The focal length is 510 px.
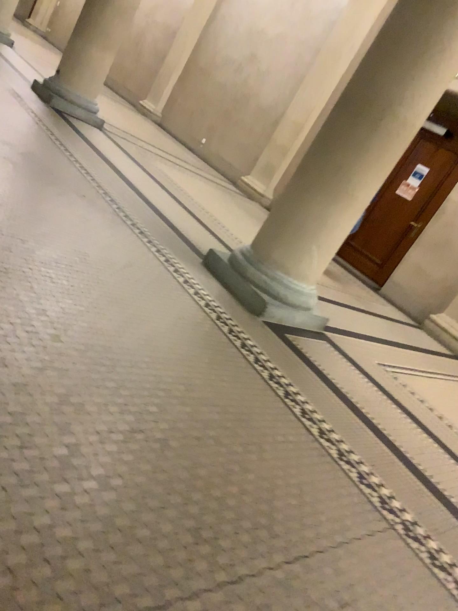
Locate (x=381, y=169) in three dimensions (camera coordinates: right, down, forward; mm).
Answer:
(941, -795, 3121)

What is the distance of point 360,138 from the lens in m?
3.05

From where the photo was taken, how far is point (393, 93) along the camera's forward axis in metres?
2.97

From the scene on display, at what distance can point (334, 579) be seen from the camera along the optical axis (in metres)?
1.44

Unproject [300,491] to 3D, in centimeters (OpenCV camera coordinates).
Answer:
(25, 66, 173)

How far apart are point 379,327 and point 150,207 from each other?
233cm

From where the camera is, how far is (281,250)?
333cm

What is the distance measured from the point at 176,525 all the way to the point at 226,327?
57.7 inches

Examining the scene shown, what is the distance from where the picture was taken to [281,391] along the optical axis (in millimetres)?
2371

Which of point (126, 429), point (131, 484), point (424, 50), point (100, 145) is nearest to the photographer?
point (131, 484)

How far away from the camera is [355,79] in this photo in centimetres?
309

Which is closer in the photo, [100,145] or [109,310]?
[109,310]

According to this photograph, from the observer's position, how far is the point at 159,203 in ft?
14.0

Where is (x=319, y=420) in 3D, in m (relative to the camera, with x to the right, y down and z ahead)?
(0.42, 0.55, 2.32)

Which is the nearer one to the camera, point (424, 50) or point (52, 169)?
point (424, 50)

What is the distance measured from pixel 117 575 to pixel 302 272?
2.54 m

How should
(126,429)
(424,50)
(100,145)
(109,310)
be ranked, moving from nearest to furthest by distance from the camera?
(126,429) < (109,310) < (424,50) < (100,145)

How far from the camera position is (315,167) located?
3.23 metres

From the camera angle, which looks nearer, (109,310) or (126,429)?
(126,429)

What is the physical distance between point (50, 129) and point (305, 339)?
3041 mm

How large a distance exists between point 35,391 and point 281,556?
0.83m

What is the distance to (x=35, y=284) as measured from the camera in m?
2.02

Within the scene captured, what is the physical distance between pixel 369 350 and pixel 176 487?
106 inches
